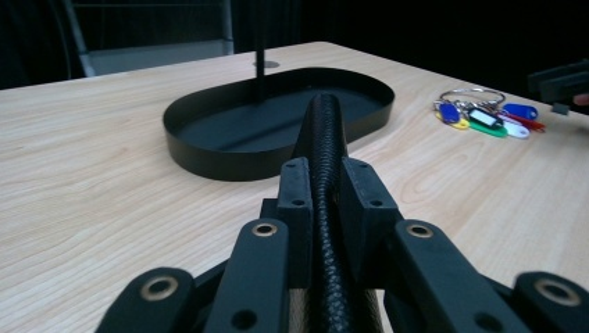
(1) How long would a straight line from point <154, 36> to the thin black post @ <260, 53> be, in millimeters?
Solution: Approximately 1644mm
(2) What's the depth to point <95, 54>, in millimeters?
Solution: Approximately 1417mm
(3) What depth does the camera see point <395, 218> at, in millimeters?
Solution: Approximately 74mm
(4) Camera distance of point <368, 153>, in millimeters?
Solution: Approximately 320mm
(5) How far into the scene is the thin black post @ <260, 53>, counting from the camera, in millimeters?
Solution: Approximately 370mm
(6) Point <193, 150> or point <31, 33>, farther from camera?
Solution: Point <31, 33>
